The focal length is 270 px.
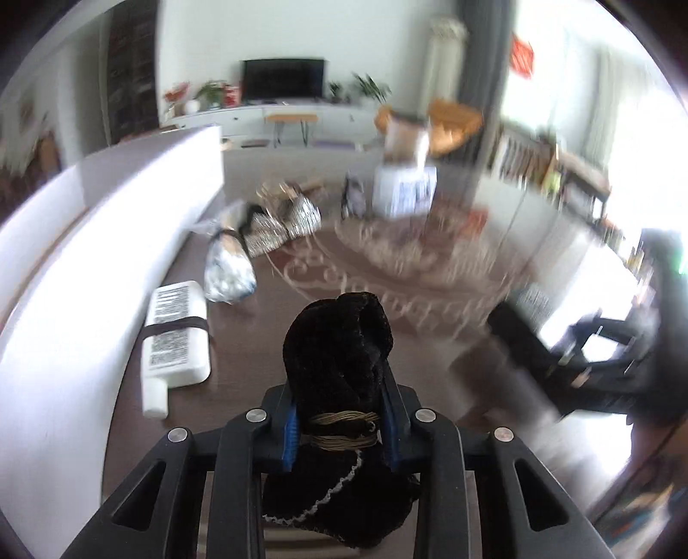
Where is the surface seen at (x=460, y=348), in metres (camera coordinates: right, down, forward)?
(0.092, 0.038, 0.181)

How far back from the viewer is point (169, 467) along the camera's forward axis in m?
0.049

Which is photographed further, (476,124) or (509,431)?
(476,124)

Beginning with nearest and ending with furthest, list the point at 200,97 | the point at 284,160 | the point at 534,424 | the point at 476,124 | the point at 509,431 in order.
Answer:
the point at 509,431, the point at 534,424, the point at 284,160, the point at 476,124, the point at 200,97

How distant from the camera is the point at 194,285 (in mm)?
176

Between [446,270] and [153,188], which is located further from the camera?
[446,270]

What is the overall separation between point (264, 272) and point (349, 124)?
2774 millimetres

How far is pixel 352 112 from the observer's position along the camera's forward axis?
2251 mm

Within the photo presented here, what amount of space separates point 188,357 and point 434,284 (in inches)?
8.00

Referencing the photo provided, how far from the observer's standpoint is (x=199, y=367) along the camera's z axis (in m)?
0.132

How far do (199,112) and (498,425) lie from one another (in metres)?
3.266

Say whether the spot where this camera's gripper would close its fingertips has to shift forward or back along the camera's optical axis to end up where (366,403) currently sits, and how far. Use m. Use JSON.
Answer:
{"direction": "back", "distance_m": 0.043}

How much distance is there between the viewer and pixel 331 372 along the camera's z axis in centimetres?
9.2

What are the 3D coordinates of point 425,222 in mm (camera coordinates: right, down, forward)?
(109, -93, 308)

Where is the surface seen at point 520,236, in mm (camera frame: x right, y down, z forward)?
(284, -96, 333)

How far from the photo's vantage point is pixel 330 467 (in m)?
0.087

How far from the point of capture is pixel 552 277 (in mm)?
268

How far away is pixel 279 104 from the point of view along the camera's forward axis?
85.02 inches

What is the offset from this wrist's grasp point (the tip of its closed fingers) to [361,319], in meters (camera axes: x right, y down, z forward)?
(0.010, -0.026, -0.024)

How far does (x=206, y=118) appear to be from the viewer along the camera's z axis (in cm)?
207.0

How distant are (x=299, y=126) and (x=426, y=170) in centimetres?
258.1

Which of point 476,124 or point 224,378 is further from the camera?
point 476,124

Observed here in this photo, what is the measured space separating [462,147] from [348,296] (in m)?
2.853

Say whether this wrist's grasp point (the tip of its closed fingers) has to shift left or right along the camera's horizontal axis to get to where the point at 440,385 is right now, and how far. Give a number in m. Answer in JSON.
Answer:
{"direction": "right", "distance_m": 0.069}

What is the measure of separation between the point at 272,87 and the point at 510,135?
7.905 ft

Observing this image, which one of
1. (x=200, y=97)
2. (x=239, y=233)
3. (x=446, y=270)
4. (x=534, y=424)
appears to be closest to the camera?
(x=534, y=424)

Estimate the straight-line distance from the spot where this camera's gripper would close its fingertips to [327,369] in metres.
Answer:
0.039
